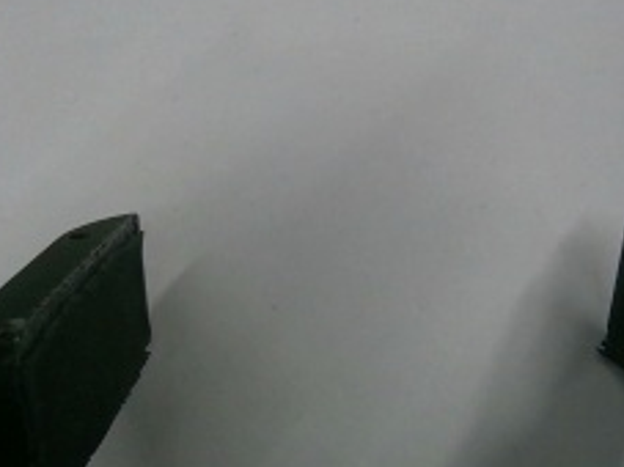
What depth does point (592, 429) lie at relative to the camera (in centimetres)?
11.3

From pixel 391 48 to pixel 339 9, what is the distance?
0.017 meters

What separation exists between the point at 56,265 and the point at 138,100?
75 mm

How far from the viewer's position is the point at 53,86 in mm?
145

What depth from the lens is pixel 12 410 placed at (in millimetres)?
66

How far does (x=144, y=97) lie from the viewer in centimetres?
14.3

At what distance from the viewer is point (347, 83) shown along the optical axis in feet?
0.460

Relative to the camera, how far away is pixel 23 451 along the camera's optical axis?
0.067 metres

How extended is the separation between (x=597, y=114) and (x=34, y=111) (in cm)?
13.3

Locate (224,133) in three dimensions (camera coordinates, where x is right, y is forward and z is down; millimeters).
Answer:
(-21, 140, -24)

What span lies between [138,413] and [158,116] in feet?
0.238

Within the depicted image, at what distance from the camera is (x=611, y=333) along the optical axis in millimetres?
111

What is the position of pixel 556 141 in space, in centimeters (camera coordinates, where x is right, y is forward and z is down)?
(5.5, 13.2, -2.1)

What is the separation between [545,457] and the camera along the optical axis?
111 mm

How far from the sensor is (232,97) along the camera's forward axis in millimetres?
141

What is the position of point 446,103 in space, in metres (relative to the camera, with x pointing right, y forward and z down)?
(0.032, 0.138, -0.031)

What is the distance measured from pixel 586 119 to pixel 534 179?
0.072 feet
